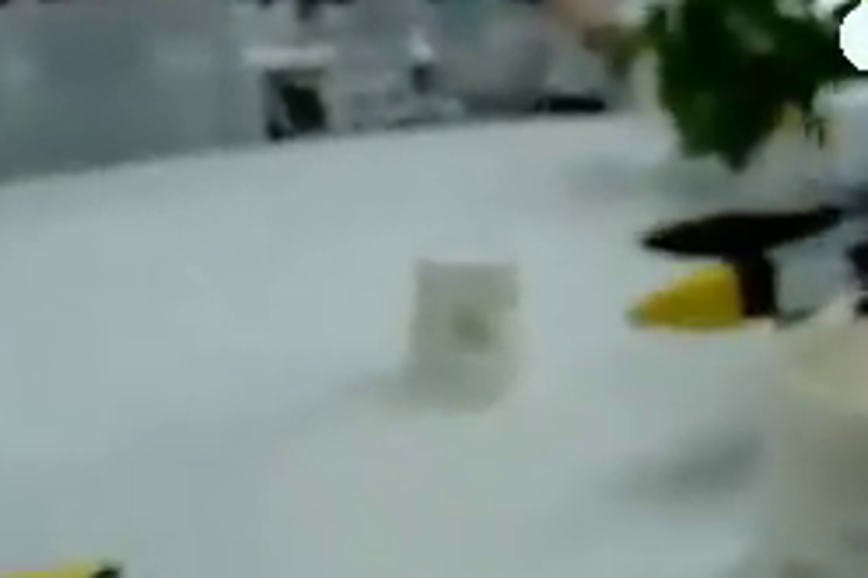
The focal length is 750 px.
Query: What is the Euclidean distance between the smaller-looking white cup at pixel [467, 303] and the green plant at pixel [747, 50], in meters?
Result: 0.496 m
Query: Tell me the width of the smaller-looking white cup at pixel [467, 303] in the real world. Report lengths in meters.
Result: 0.061 m
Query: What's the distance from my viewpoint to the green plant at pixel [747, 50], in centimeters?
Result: 73.6 cm
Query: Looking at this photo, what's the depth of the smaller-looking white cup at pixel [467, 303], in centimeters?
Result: 39.5 cm
